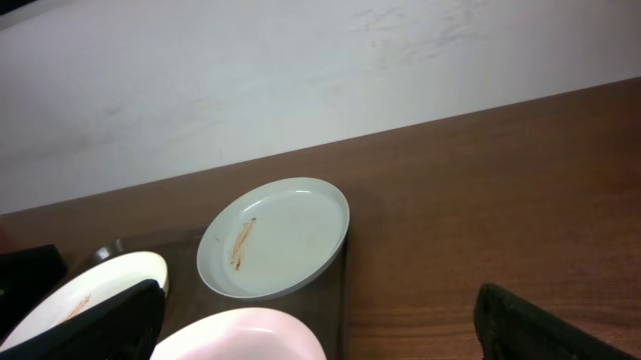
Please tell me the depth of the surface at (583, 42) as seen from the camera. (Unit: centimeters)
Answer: 49.0 centimetres
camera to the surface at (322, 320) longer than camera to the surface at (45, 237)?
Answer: no
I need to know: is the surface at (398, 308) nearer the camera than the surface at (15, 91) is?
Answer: yes
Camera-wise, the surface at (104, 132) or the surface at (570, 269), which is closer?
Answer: the surface at (570, 269)
